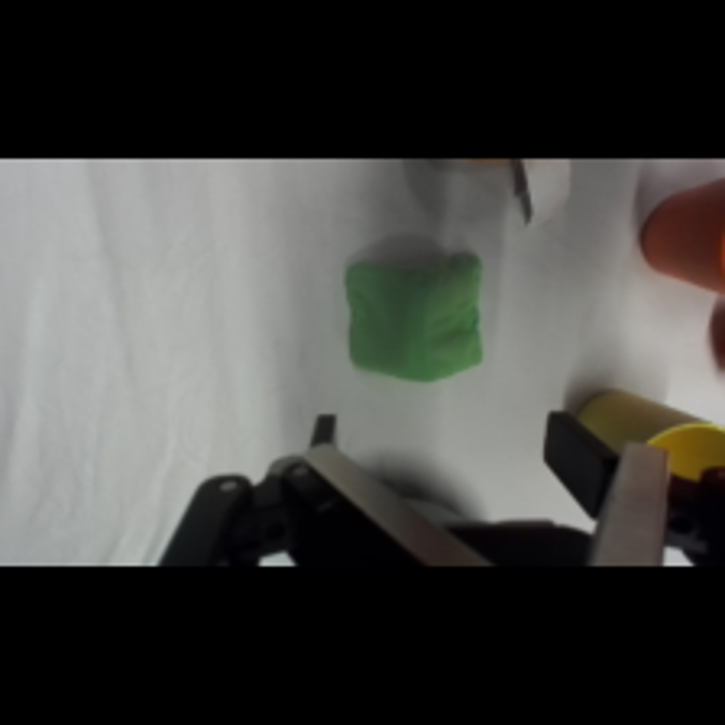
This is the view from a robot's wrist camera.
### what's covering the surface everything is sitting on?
it looks like a white cloth with some wrinkles in it.

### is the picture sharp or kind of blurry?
it's kind of blurry, with soft edges all over.

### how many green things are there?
there's just one green thing.

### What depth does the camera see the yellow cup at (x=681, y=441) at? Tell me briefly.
10.9 inches, roughly.

